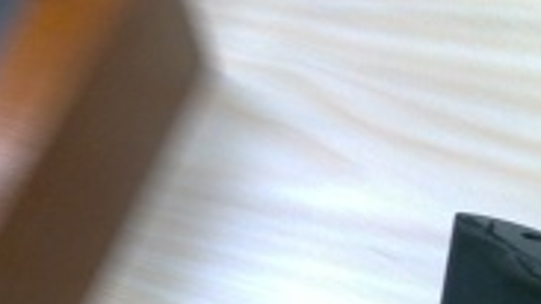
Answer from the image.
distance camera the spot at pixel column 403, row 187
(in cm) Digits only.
18.1
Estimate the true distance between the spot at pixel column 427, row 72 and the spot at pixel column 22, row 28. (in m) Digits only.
0.113
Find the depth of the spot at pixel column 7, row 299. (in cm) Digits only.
14.2
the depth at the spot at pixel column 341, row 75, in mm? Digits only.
201
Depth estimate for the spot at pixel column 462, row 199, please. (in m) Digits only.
0.178
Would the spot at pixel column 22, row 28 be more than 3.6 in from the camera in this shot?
yep
